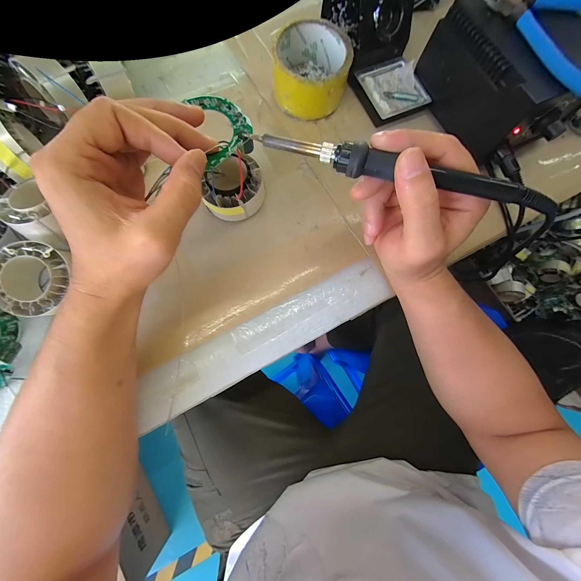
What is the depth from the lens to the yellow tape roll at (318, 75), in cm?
29.7
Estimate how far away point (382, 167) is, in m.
0.16
